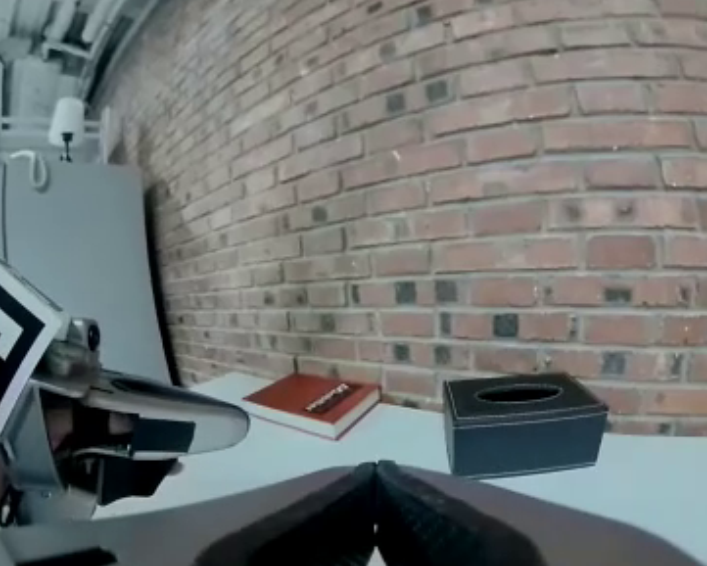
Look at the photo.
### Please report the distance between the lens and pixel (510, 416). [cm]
29.5cm from the camera.

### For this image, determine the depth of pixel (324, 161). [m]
0.598m from the camera.

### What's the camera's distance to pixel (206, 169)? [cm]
The depth is 83.2cm.

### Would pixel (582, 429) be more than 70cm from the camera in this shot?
no

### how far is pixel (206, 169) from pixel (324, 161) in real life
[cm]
Looks like 45.4cm.

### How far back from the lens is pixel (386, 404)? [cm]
I'd say 56.1cm.

